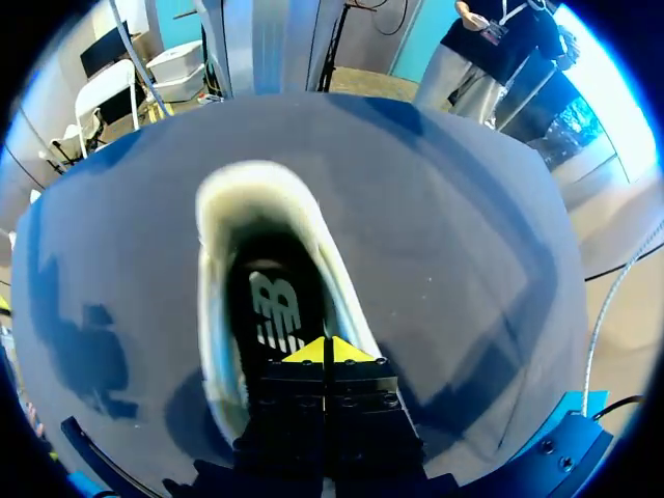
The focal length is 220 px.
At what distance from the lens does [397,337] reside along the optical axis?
17.8 cm

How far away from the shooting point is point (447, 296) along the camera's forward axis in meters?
0.197

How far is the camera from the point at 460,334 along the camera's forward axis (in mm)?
188

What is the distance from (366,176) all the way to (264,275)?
0.154 m

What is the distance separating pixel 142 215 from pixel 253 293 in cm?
17.5

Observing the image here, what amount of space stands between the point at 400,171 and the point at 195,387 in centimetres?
30.4

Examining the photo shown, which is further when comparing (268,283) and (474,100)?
(474,100)

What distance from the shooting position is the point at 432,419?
158 millimetres

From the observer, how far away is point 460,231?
0.222m

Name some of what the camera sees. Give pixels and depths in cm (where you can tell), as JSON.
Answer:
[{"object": "dark insole", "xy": [271, 311], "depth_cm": 12.6}, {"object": "shoe", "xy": [249, 182]}]

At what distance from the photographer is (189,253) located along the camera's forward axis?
16.9cm

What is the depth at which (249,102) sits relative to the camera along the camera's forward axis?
231mm

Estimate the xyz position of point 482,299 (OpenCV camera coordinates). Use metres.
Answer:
(0.175, 0.052, 0.203)

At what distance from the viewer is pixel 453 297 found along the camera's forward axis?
7.79 inches

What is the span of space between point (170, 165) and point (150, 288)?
0.463ft

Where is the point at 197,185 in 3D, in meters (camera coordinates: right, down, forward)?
(-0.136, -0.071, 0.188)

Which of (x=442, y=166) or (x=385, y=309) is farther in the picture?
(x=442, y=166)
